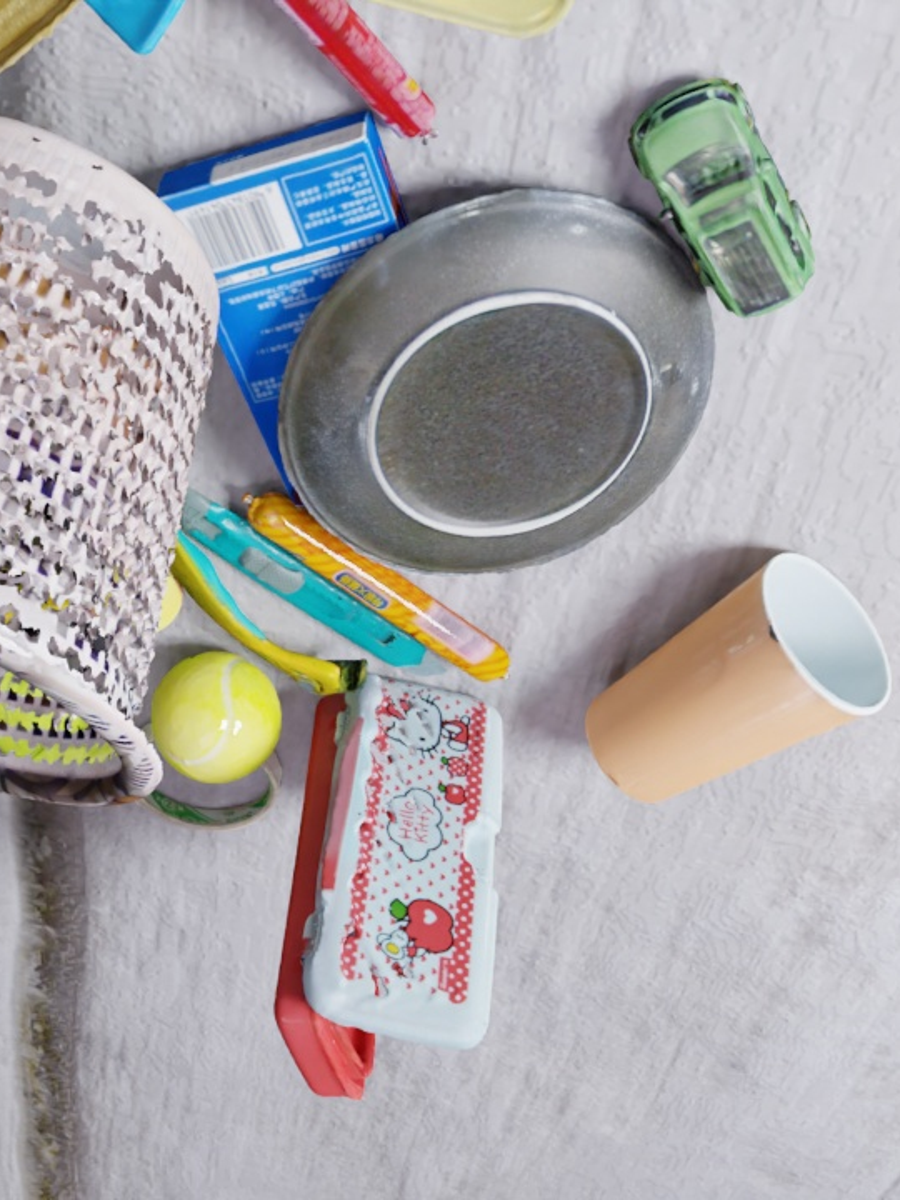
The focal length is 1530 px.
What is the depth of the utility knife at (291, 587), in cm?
72.6
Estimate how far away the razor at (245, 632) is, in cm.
72.1
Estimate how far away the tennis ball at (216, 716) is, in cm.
75.8
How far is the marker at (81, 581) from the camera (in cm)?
73.2
